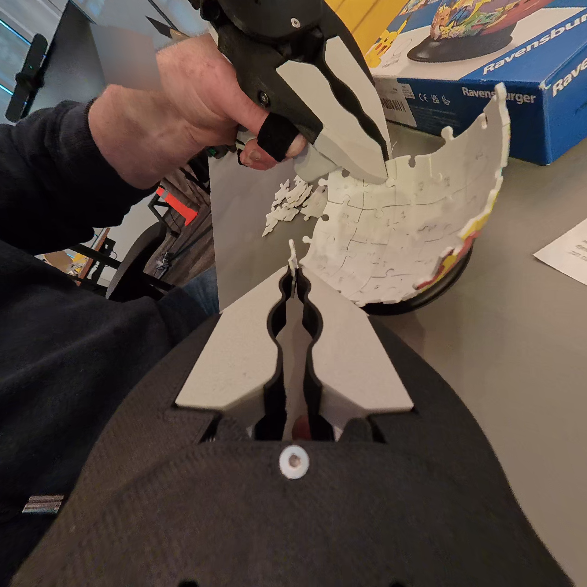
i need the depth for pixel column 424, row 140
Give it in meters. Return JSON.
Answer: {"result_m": 0.200}
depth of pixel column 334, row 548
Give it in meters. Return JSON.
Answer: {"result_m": 0.039}
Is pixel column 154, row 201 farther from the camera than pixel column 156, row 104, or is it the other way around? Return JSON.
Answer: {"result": "pixel column 154, row 201"}
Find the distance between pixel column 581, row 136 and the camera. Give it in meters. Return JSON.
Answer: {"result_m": 0.122}
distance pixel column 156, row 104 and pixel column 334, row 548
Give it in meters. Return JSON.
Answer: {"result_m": 0.279}
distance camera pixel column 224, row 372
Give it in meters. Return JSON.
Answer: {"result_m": 0.072}
